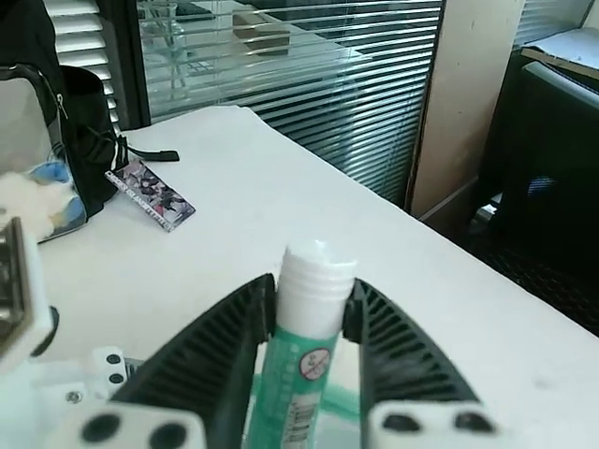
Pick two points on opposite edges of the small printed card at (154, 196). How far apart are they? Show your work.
True size: about 8.7 cm
Endpoints: (123, 168), (182, 221)
Apparent size = sqrt((182 - 123)^2 + (221 - 168)^2) = 79 px
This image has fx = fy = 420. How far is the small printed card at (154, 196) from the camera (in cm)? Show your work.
Distance from the camera = focal length * true size / apparent size = 420 * 8.7 / 79 = 46.3 cm
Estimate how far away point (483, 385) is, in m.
0.344
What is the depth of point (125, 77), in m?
0.627
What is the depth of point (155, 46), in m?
0.660
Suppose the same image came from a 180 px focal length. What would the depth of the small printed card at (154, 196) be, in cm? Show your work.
Distance from the camera = focal length * true size / apparent size = 180 * 8.7 / 79 = 19.8 cm
